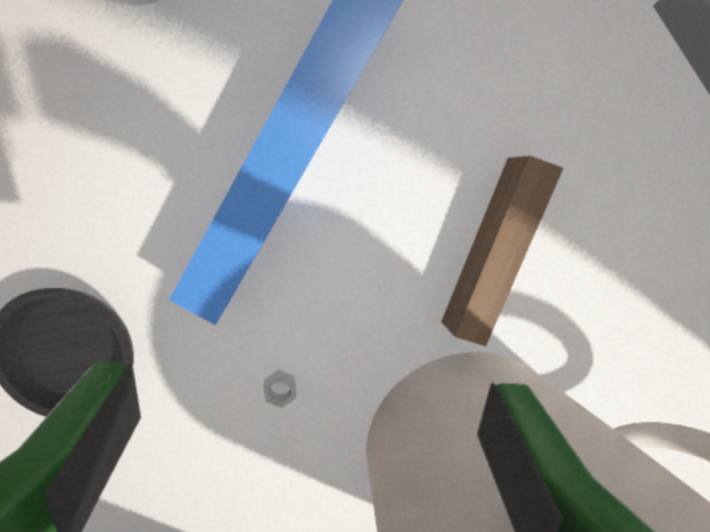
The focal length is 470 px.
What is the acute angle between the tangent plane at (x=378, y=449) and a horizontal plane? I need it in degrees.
87
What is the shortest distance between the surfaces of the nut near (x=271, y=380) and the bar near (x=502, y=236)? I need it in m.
0.066
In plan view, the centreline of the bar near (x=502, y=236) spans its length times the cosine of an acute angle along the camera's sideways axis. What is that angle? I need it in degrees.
71
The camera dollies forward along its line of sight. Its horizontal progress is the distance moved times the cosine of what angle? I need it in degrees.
78
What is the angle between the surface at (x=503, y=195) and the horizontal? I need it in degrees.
90
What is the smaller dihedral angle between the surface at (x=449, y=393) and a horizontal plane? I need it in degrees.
87
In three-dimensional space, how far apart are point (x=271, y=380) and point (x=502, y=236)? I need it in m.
0.106
